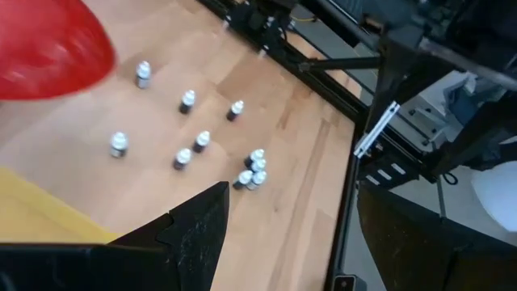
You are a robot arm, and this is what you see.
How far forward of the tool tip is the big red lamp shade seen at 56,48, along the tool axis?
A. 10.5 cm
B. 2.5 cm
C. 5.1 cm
A
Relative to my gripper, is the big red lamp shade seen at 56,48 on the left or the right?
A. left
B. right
A
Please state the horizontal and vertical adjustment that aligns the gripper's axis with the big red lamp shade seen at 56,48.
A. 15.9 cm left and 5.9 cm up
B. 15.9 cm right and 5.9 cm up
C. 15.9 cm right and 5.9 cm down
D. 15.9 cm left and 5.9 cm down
A
